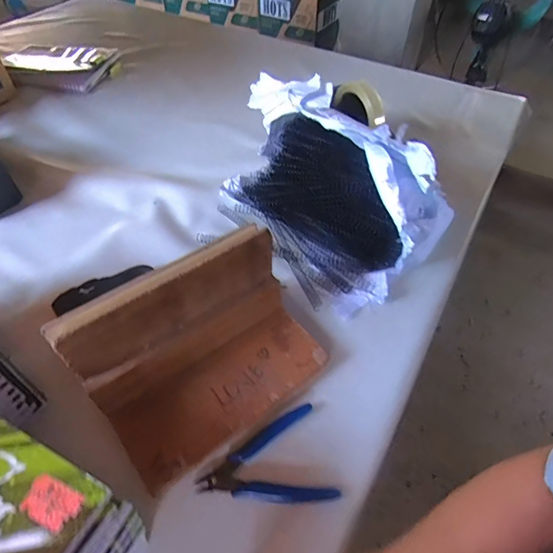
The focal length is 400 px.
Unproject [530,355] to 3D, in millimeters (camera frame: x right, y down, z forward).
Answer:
(799, 250, 1256)

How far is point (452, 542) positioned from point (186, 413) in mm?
243

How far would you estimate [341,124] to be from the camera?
0.435 metres

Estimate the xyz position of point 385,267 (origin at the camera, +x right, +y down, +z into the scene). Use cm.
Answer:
(13.4, -1.1, 49.2)

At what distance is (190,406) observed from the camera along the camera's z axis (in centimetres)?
38.2

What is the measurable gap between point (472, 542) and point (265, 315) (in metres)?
0.264

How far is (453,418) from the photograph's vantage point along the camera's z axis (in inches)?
46.70

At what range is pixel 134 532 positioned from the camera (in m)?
0.307

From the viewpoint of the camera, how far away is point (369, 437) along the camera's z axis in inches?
15.34

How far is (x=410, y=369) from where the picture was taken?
17.33 inches

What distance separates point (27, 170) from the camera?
619 millimetres

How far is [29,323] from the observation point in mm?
457

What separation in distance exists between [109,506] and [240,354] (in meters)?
0.195

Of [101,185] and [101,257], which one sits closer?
[101,257]

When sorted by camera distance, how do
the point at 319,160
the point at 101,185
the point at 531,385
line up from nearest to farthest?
the point at 319,160
the point at 101,185
the point at 531,385

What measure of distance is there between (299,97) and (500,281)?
4.935 feet

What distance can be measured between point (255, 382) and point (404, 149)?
11.08 inches

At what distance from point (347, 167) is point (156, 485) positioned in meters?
0.401

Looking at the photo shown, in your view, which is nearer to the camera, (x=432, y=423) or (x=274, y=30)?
(x=432, y=423)

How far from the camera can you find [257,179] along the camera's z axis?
0.577 m

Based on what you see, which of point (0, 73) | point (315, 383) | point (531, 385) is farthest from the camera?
point (531, 385)

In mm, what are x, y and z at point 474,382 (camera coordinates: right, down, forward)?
(616, 328, 1239)

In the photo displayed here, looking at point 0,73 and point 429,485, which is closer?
point 0,73
